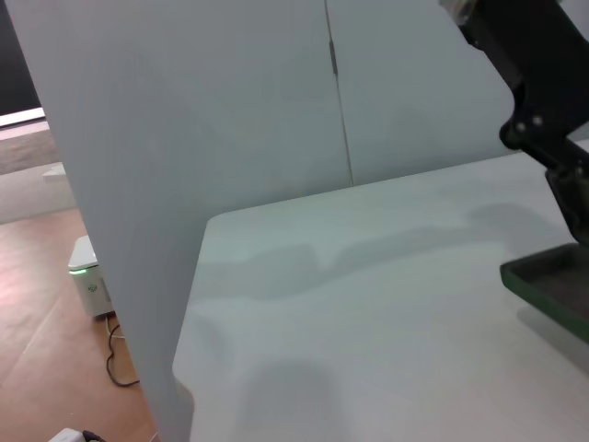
Query: Checking: how far is the spot at pixel (x=25, y=378) from my camera right now? Use a full sentence.
Result: The camera depth at the spot at pixel (x=25, y=378) is 194.2 centimeters.
Query: Checking: how far is the spot at pixel (x=1, y=181) from my camera right now? Use a full sentence.
Result: The camera depth at the spot at pixel (x=1, y=181) is 471.4 centimeters.
Query: Checking: how far is the spot at pixel (x=397, y=14) from my camera right now? Use a full sentence.
Result: The camera depth at the spot at pixel (x=397, y=14) is 70.1 centimeters.
Query: Checking: how far is the spot at pixel (x=548, y=132) from my camera right now? Use a full sentence.
Result: The camera depth at the spot at pixel (x=548, y=132) is 36.1 centimeters.
